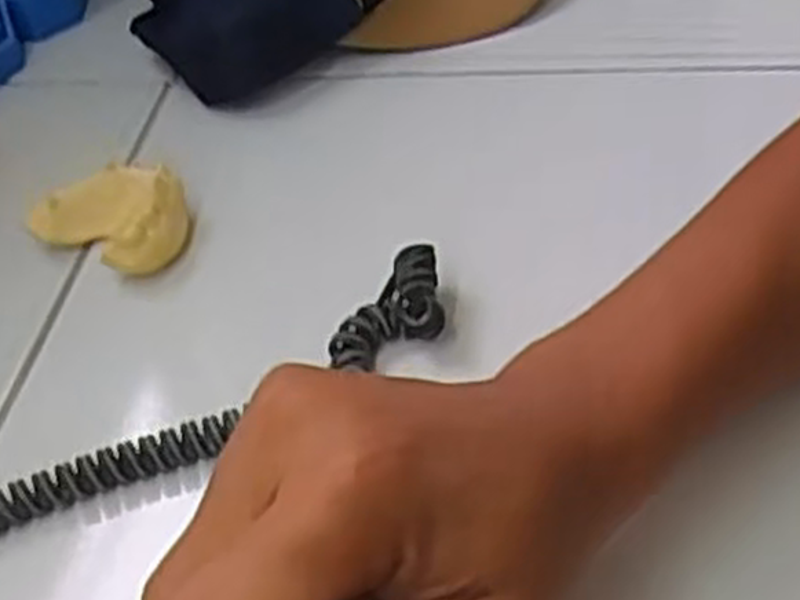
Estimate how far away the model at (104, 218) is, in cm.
46.8
